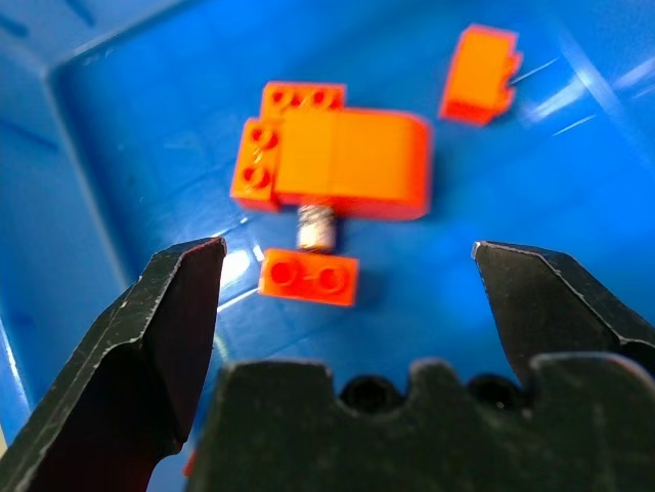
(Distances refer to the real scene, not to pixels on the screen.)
Measured point to point, the spot at x=406, y=237 and the spot at x=278, y=71 are 9.0 cm apart.
From where the picture was taken, the spot at x=406, y=237 is about 15.0 cm away.
From the spot at x=422, y=155 to the spot at x=281, y=255 it is 5.6 cm.
The spot at x=278, y=71 is farther from the camera than the spot at x=422, y=155 by 4.0 cm.
